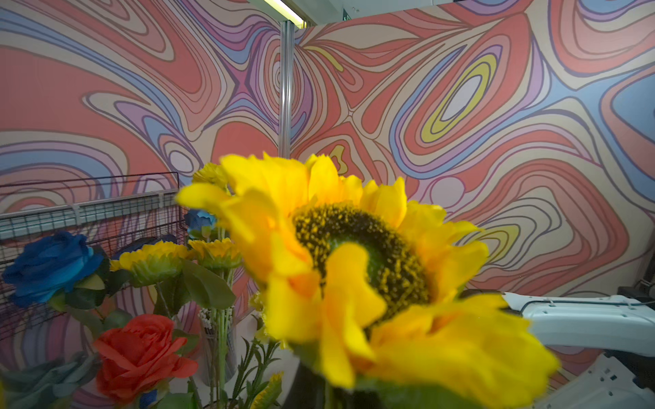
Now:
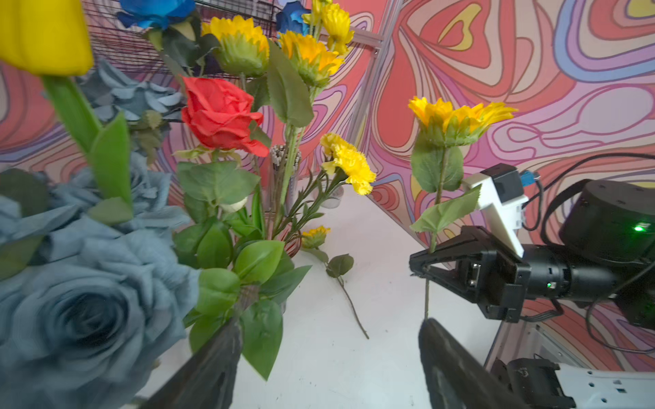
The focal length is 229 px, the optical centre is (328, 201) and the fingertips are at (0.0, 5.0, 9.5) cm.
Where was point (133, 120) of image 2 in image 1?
out of view
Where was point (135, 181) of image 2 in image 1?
out of view
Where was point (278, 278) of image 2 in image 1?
out of view
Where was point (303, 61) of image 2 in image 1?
[216, 258]
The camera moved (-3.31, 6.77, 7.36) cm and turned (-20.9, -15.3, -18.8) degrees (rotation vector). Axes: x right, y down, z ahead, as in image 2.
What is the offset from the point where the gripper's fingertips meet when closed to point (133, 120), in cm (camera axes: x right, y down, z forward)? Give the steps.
Same point in image 1: out of view, so can't triangulate
Estimated depth ≈ 18.7 cm
Right of the camera ≈ -16.0 cm
Down from the camera ≈ -6.2 cm
Offset = (right, down, depth) - fingertips = (-16.0, -6.2, 18.7) - (0.0, 5.0, 9.5) = (-16.0, -11.2, 9.2) cm
Would the fingertips close on that exact spot? no
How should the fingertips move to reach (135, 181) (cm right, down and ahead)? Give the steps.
Same point in image 1: out of view, so can't triangulate
Estimated depth ≈ 20.6 cm
Right of the camera = (x - centre x) * depth / focal length = (135 - 328) * 20.6 / 229 = -17.4 cm
Down from the camera = (y - centre y) * depth / focal length = (181 - 201) * 20.6 / 229 = -1.8 cm
Offset = (right, down, depth) - fingertips = (-17.4, -1.8, 20.6) - (0.0, 5.0, 9.5) = (-17.4, -6.8, 11.1) cm
Would the fingertips close on that exact spot? no
